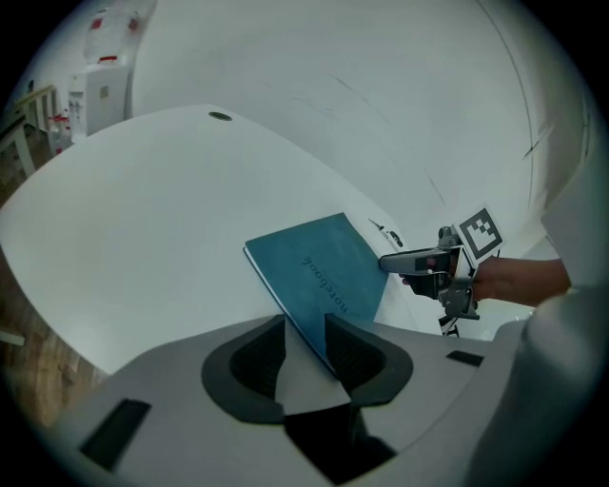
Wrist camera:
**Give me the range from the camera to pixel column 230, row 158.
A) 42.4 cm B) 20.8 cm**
B

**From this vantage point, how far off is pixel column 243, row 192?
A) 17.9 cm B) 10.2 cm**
A

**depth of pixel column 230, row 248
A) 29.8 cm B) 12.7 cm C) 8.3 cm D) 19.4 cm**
B

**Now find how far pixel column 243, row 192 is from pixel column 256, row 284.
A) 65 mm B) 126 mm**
B

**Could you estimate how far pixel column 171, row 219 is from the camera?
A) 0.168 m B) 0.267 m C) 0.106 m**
C

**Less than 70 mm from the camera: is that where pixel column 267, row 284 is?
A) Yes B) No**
B

